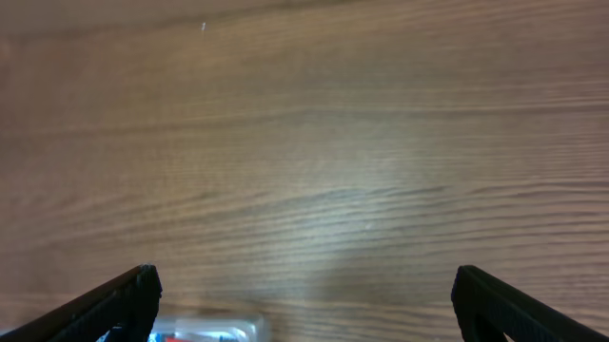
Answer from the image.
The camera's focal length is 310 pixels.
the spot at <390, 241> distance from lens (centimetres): 33.0
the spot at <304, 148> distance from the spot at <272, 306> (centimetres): 18.0
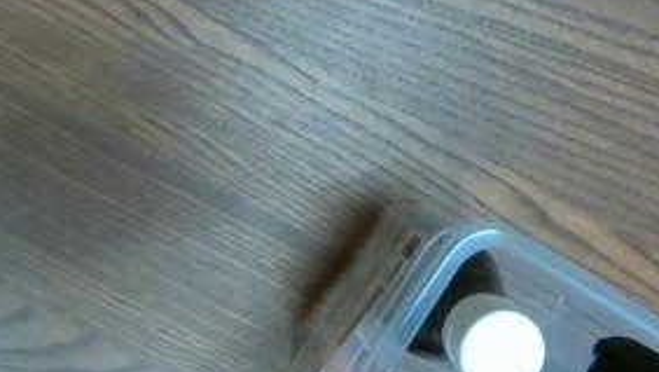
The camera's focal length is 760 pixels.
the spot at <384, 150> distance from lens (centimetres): 37.6
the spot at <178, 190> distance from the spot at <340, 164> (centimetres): 7.8
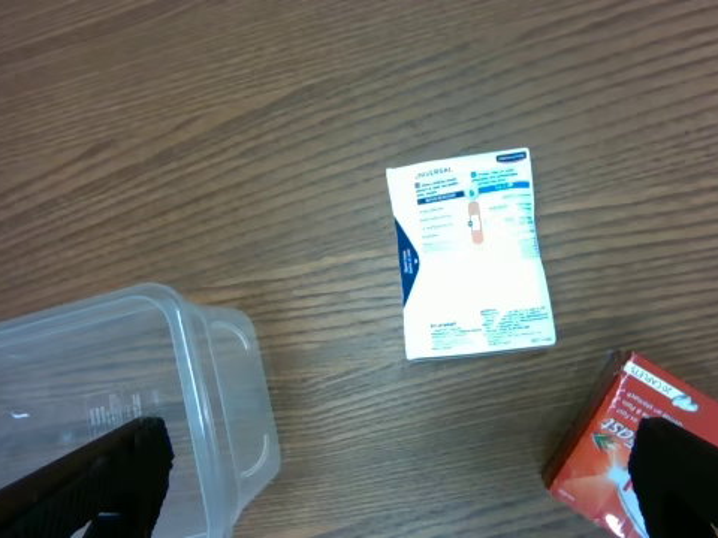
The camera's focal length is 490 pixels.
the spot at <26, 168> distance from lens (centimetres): 37.8
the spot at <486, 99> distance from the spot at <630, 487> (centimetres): 23.7
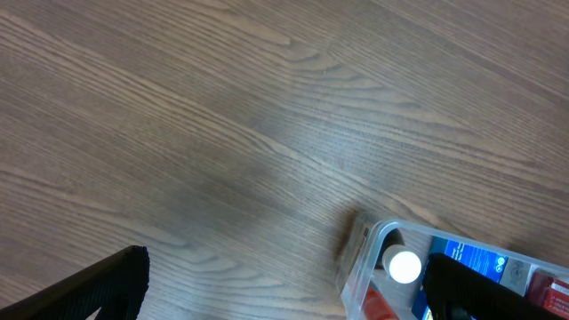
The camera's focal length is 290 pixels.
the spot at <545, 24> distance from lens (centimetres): 37.9
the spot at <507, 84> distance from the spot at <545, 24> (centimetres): 9.3
